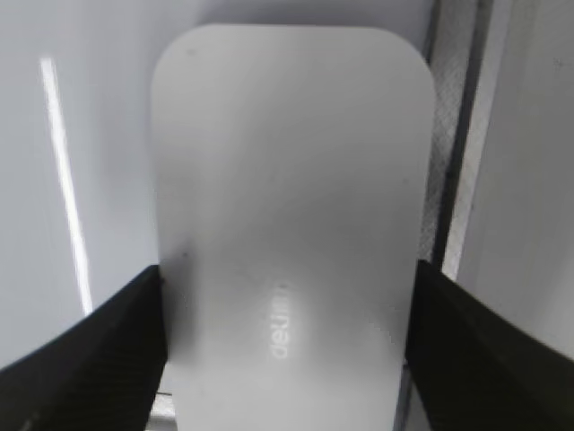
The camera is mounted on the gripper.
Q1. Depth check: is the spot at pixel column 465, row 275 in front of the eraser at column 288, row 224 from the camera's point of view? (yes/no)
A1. No.

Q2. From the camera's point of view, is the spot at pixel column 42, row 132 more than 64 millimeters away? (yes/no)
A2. Yes.

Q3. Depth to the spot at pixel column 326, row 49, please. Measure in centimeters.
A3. ~8.9 centimeters.

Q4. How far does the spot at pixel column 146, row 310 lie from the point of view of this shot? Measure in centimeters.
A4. ~10.0 centimeters.

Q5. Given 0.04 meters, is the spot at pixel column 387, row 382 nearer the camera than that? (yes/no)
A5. No.

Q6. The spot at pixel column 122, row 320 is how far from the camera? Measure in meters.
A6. ~0.088 meters.

